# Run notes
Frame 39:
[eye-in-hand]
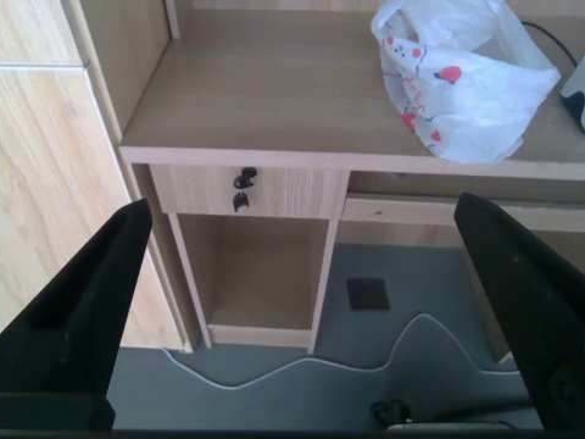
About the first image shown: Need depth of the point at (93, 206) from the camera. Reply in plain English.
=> Its depth is about 599 mm.
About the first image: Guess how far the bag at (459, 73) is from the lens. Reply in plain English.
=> Somewhere near 495 mm.
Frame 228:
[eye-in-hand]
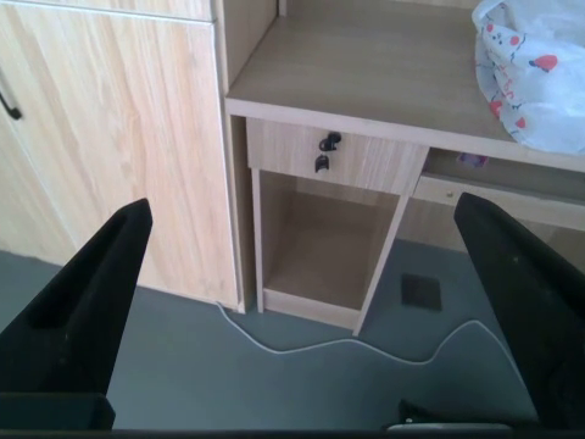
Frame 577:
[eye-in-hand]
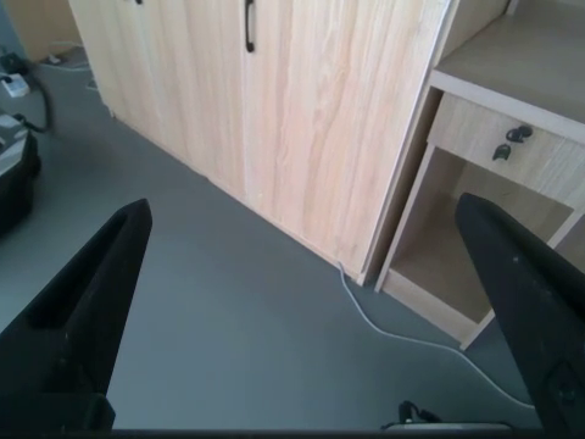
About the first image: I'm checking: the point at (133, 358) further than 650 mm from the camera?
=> Yes.
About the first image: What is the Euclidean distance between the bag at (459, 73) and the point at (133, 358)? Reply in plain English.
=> Around 939 mm, point to point.
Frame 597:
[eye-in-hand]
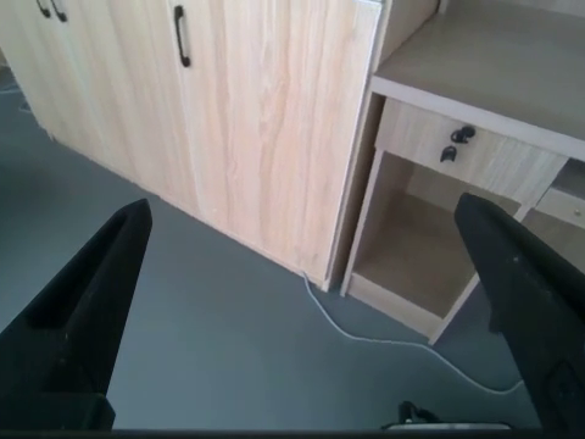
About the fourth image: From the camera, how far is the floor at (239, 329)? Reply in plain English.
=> Estimated at 1071 mm.
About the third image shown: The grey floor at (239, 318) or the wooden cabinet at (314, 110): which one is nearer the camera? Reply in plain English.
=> The closer one is the wooden cabinet.
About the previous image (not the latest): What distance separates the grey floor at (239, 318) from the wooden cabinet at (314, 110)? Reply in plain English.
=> Approximately 581 mm.
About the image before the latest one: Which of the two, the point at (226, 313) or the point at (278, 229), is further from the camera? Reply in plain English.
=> The point at (278, 229) sits farther back.
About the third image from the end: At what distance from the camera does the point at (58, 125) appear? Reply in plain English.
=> Roughly 703 mm from the viewpoint.
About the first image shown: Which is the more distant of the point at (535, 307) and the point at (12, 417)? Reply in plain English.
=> The point at (535, 307) lies farther out.
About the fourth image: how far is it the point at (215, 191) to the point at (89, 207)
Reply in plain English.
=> I'd say 504 mm.
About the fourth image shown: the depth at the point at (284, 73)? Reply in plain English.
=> 752 mm or so.
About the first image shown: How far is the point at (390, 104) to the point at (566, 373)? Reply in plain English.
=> I get 578 mm.
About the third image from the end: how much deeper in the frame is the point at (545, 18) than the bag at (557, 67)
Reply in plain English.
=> That's about 187 mm.
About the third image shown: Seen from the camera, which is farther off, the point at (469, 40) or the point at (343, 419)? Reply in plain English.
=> The point at (343, 419) is farther.
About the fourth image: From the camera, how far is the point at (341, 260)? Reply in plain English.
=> Its depth is about 1070 mm.
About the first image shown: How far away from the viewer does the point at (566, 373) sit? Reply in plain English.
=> Depth: 85 mm.
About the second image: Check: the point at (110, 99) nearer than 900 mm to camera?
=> Yes.
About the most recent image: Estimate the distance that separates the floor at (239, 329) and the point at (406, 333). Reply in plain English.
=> I get 448 mm.
